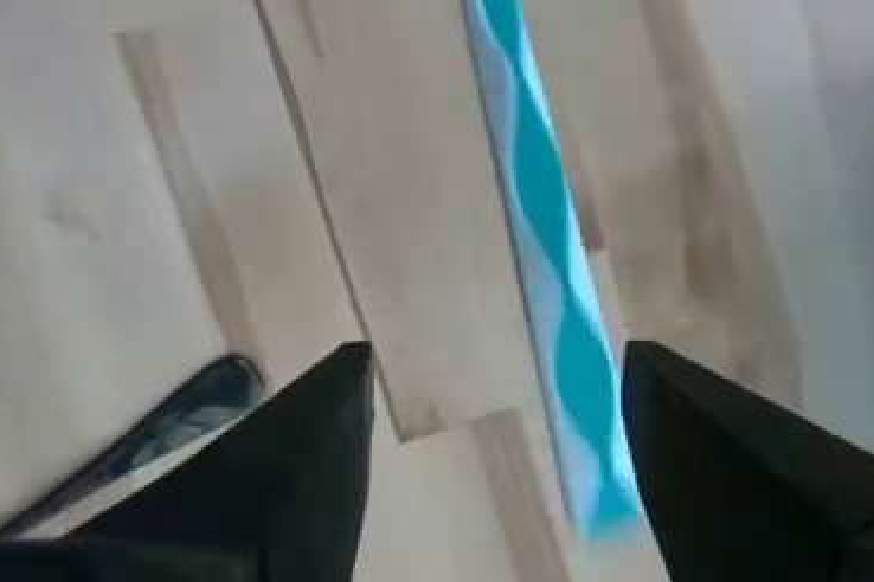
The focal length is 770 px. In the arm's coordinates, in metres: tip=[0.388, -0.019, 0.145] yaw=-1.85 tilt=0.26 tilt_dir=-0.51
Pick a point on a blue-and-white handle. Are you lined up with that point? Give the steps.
Blue-and-white handle: pixel (576, 363)
Going straight down, the gripper lands at: (449, 257)
Offset right in the image ≈ 0.012 m
Offset up in the image ≈ -0.003 m
Image right, in the arm's axes = (cos(yaw), sin(yaw)) = (cos(-1.85), sin(-1.85)) = (-0.276, -0.961)
Image up, in the arm's axes = (-sin(yaw), cos(yaw)) = (0.961, -0.276)
Move = offset right * image right + offset up * image up = 0.012 * (-0.276, -0.961) + (-0.003) * (0.961, -0.276) = (-0.006, -0.011) m
New position = tip + move = (0.388, -0.019) + (-0.006, -0.011) = (0.382, -0.030) m
Distance to move = sqrt((-0.006)^2 + (-0.011)^2) = 0.013 m
Lined up (within 0.02 m)? 0.013 < 0.02, so yes
